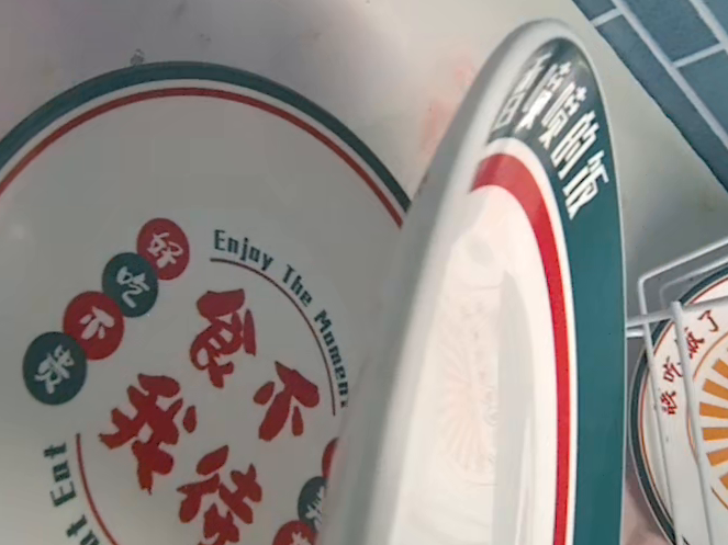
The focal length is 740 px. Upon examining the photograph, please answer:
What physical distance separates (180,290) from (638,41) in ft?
1.463

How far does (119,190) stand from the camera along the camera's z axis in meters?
0.216

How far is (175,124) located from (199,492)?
10.6 centimetres

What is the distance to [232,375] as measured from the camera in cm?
24.1

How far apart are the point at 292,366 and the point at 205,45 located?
122 millimetres

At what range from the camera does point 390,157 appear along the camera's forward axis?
0.342m

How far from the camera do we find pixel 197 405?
0.756 ft

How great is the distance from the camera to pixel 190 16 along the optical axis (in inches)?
10.96

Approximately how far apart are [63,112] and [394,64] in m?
0.197

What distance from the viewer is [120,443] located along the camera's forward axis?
8.30 inches

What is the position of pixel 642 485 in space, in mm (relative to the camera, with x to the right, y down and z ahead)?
(142, 102, 406)

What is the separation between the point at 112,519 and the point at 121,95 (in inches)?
4.41

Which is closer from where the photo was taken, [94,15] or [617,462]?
[617,462]

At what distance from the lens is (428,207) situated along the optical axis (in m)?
0.094

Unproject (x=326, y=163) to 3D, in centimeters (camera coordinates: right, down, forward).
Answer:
(-1.5, -3.6, 26.5)

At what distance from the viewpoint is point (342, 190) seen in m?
0.271

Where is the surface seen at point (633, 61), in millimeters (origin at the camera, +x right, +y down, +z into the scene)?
(201, -150, 572)

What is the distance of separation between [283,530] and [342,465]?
0.179 meters

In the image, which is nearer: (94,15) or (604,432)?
(604,432)

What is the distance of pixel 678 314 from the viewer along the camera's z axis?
16.29 inches
